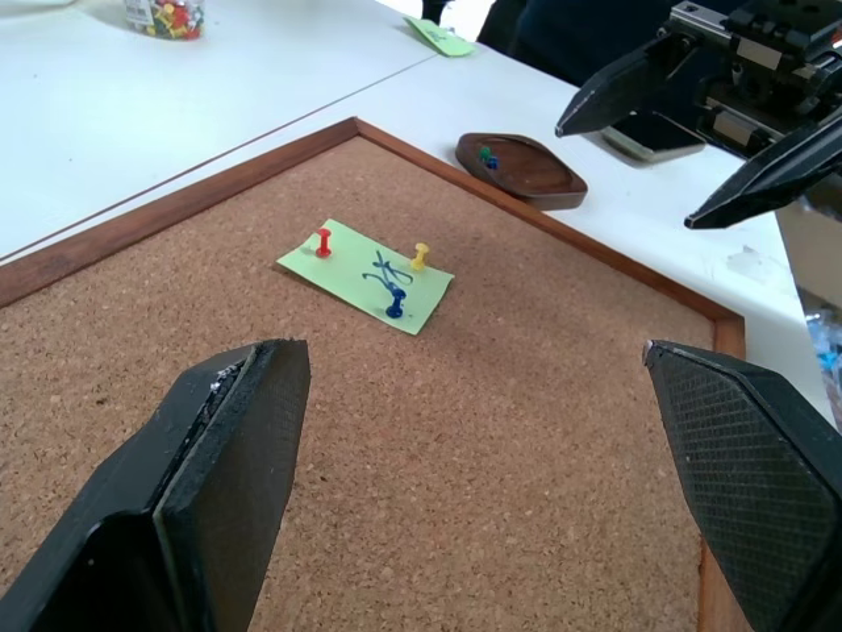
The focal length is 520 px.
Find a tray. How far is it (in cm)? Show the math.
Position in the image: (522, 170)
Opposite edges: (461, 137), (583, 198)
Size in the image = sqrt((583 - 461)^2 + (198 - 137)^2) = 136 px
Actual size: about 10.7 cm
Depth = focal length * actual size / size in the image = 520 * 10.7 / 136 = 40.9 cm
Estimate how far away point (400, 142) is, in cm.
37.4
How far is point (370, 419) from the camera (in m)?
0.198
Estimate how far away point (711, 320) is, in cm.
32.3
